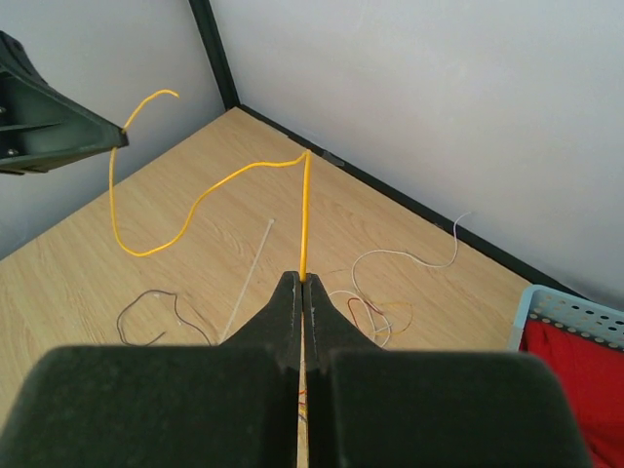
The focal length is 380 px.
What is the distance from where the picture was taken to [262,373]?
39 millimetres

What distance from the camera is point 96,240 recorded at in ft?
2.261

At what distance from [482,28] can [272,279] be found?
42.6cm

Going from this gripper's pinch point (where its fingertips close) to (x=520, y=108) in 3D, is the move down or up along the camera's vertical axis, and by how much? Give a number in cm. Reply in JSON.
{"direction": "up", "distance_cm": 16.4}

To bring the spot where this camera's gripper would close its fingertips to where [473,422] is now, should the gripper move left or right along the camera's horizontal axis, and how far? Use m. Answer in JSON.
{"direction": "right", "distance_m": 0.018}

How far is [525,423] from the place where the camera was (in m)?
0.030

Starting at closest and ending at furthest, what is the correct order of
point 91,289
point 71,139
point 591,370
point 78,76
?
point 71,139, point 591,370, point 91,289, point 78,76

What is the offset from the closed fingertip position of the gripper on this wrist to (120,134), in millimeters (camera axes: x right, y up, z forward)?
(-135, 92, 127)

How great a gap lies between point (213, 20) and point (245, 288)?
0.558 m

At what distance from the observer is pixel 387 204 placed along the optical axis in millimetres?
660

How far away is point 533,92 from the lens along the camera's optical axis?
0.409 m

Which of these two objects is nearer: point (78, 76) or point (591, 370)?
point (591, 370)

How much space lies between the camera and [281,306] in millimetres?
105

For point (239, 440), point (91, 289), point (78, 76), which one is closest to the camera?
point (239, 440)

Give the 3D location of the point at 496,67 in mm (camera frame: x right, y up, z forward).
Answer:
(202, 187, 421)

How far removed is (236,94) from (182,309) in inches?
21.93

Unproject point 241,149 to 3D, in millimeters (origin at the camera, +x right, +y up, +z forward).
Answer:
(-151, 179, 789)

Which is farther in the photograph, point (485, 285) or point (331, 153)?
point (331, 153)

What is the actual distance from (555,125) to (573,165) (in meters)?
0.053

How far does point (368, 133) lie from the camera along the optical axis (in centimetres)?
65.8

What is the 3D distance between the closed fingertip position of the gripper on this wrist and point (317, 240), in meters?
0.484

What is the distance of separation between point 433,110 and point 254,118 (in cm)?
44.4

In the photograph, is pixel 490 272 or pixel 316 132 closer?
pixel 490 272

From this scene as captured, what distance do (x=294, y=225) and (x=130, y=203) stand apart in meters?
0.335

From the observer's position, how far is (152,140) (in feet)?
2.761

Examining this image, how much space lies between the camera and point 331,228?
643 mm

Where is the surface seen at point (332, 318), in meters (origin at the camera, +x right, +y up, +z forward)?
(0.005, -0.021, 0.097)
